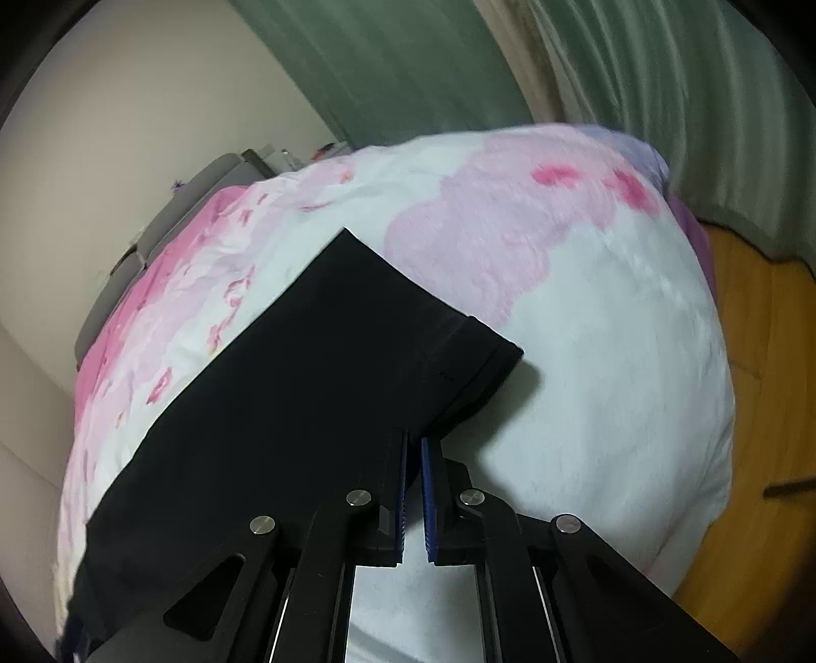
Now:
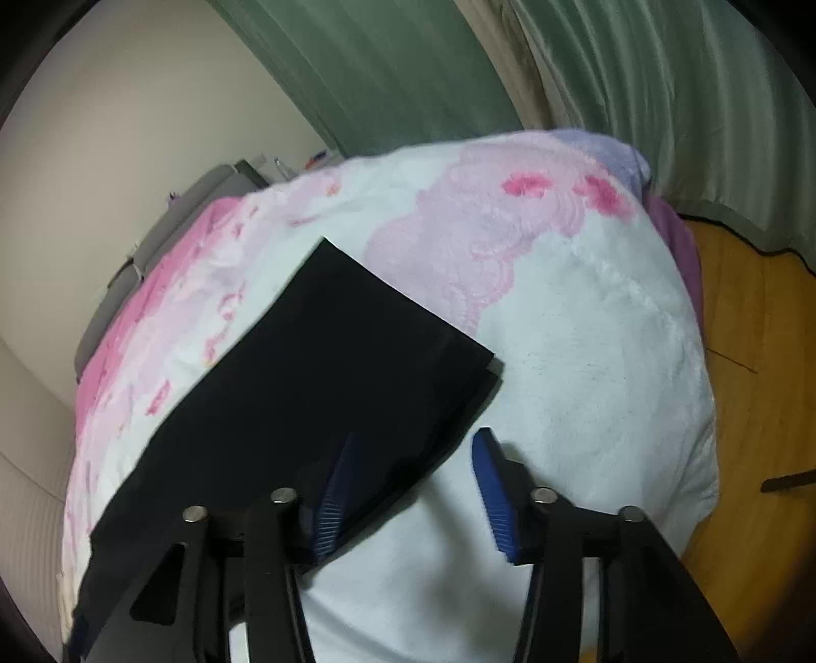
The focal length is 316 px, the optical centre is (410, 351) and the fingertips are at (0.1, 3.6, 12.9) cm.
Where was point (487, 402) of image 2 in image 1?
[525, 395]
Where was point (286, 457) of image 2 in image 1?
[300, 452]
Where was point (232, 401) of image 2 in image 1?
[240, 390]
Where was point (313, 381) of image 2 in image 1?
[331, 371]
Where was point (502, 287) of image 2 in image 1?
[537, 275]
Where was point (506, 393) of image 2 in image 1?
[545, 385]
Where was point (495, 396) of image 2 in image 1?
[535, 388]
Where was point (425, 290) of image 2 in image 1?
[452, 277]
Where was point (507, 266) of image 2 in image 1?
[541, 254]
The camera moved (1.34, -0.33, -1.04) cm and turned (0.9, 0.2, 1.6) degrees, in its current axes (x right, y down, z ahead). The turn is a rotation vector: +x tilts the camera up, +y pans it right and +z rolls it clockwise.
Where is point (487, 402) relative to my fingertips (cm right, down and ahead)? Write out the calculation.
Same point in image 1: (525, 395)
Lens distortion: too large to triangulate
Estimated depth ≈ 13.8 cm
Right of the camera ≈ 3.5 cm
Down from the camera ≈ 2.3 cm
From the fingertips = (right, down, depth) - fingertips = (3.5, 2.3, 13.8) - (0.1, 3.6, 12.9) = (3.4, -1.3, 0.9) cm
Is that point where the fingertips would close? maybe
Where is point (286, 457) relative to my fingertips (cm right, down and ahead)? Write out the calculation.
Same point in image 1: (300, 452)
Lens distortion: too large to triangulate
Estimated depth ≈ 16.5 cm
Right of the camera ≈ -7.1 cm
Down from the camera ≈ 6.1 cm
From the fingertips = (right, down, depth) - fingertips = (-7.1, 6.1, 16.5) - (0.1, 3.6, 12.9) = (-7.2, 2.5, 3.6) cm
Is that point where the fingertips would close? no
